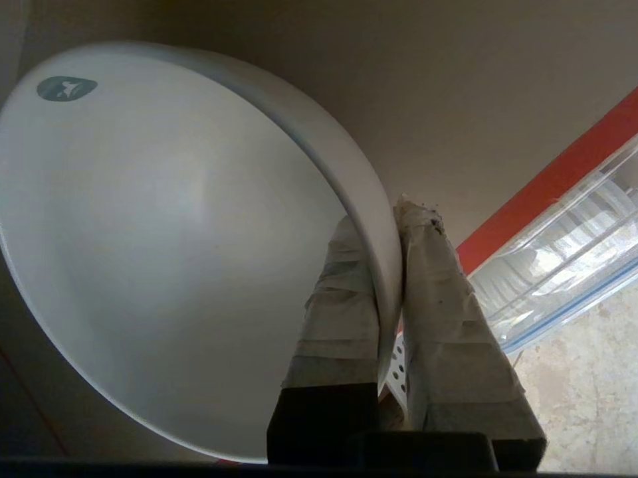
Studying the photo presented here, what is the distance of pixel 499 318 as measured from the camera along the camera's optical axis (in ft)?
1.103

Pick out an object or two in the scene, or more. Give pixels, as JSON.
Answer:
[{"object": "white dish", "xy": [156, 232]}, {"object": "clear plastic bin", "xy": [621, 226]}]

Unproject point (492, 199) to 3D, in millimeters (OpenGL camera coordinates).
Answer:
(57, 13, -136)

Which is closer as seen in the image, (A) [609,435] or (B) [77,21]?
(B) [77,21]

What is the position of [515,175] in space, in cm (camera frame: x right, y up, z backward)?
(6.2, 2.0, -12.9)

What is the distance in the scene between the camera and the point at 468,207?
14.1cm

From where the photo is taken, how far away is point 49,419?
395 mm

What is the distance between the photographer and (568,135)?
4.63 inches

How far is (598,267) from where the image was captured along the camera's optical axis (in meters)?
0.287

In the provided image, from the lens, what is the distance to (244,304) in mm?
176

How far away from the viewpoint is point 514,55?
0.121 meters

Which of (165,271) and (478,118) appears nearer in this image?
(478,118)

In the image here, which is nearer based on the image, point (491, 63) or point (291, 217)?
point (491, 63)

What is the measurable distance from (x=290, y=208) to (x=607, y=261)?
245 mm

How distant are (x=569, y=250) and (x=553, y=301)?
0.040m

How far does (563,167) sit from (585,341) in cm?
56.4

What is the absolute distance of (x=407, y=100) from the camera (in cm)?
14.4
